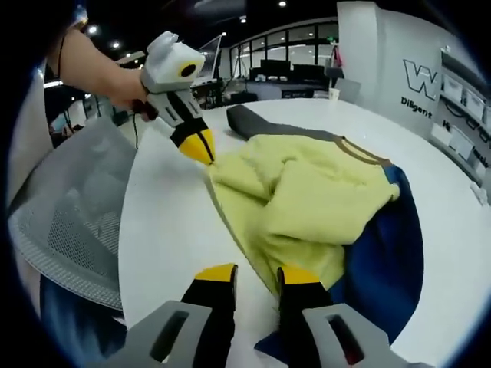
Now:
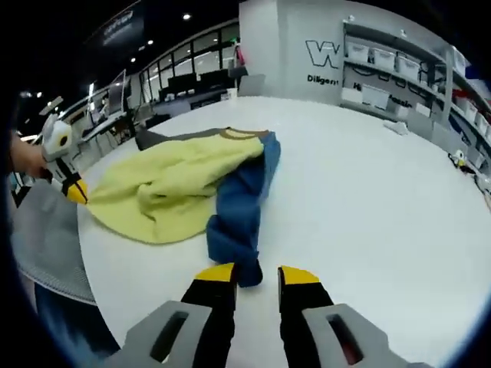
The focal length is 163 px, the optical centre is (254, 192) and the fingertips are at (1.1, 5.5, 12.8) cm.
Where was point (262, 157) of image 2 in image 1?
[400, 205]
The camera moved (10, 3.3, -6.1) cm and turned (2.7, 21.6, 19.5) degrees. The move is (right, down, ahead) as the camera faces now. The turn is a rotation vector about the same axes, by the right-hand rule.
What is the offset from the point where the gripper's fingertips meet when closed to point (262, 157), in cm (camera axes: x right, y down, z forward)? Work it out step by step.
In image 1: (400, 205)
Lens distortion: too large to triangulate
Depth by eye ≈ 26.9 cm
Right of the camera = (x - centre x) × depth / focal length = (262 - 254) × 26.9 / 163 = 1.3 cm
Down from the camera = (y - centre y) × depth / focal length = (157 - 192) × 26.9 / 163 = -5.8 cm
From the fingertips = (right, down, depth) - fingertips = (1.3, -5.8, 26.9) - (1.1, 5.5, 12.8) = (0.2, -11.3, 14.1) cm
Would the fingertips close on that exact spot? no
